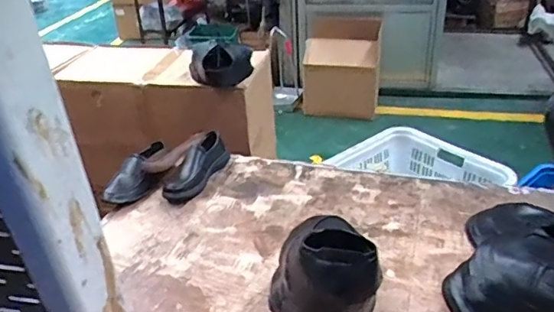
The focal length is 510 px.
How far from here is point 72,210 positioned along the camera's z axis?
1.437 feet

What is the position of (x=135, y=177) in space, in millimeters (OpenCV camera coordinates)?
(-370, 57, 1323)

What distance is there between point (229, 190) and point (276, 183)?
5.00 inches

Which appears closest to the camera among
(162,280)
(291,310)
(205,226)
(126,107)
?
(291,310)

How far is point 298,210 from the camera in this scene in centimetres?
123.9

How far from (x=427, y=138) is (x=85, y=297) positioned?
186.7cm

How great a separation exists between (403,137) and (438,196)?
920 millimetres

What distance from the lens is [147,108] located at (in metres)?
1.569

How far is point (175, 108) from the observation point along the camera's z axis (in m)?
1.540

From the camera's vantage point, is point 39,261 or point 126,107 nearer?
point 39,261

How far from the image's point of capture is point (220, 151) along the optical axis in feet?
4.686

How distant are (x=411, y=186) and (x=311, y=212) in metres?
0.287

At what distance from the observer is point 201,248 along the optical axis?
3.733 ft

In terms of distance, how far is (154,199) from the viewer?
1.307m

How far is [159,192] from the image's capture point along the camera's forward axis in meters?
1.330

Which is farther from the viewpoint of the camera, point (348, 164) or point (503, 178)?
point (348, 164)

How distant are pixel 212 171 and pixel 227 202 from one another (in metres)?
0.125

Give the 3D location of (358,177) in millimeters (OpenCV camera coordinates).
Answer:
(218, 56, 1354)

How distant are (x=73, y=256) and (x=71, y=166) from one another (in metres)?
0.079

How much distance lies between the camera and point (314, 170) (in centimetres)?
139.6

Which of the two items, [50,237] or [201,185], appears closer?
[50,237]

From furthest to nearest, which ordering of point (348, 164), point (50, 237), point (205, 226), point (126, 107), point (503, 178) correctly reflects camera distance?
point (348, 164) > point (503, 178) > point (126, 107) > point (205, 226) > point (50, 237)

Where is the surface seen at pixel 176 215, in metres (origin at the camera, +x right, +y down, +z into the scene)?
(-0.250, 0.147, 1.255)
